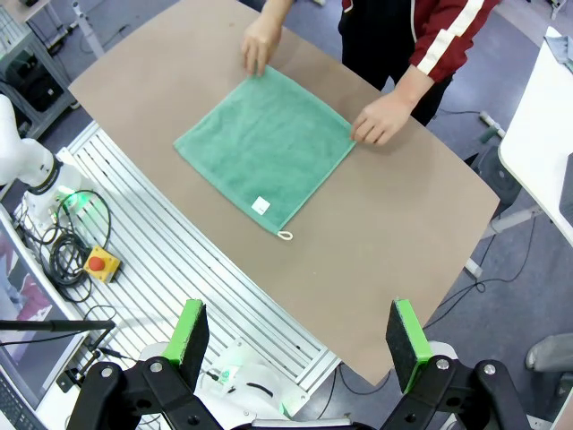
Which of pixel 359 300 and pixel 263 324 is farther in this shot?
pixel 263 324

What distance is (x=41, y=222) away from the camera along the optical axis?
77.9 cm

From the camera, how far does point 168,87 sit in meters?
0.796

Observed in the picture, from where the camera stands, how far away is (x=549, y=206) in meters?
0.780

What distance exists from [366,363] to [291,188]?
0.426m

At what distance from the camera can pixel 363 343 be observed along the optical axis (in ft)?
2.168

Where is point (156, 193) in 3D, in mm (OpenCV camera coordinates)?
(-373, -85, 864)

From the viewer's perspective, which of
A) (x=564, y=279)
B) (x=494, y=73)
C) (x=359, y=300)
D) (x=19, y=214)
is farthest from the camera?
(x=494, y=73)

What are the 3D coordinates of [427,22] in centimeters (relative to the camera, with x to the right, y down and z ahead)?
(33.5, -48.3, 62.8)

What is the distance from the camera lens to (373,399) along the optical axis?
145.6 cm

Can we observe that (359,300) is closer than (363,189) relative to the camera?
Yes

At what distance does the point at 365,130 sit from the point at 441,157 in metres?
0.256

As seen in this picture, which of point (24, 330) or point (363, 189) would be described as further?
point (363, 189)

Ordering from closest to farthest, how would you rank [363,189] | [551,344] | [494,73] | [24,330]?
[24,330] → [363,189] → [551,344] → [494,73]

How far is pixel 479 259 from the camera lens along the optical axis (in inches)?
64.81

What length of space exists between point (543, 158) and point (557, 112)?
296 mm

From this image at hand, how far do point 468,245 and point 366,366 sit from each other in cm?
39.1

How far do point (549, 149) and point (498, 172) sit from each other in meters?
0.484

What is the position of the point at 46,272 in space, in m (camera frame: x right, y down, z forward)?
(-0.725, 0.148, 0.772)

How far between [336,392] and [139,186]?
1.311 meters

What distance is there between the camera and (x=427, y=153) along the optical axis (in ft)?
2.576

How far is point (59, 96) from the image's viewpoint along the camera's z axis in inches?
65.86

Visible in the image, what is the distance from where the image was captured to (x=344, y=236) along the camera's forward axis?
71.7 cm
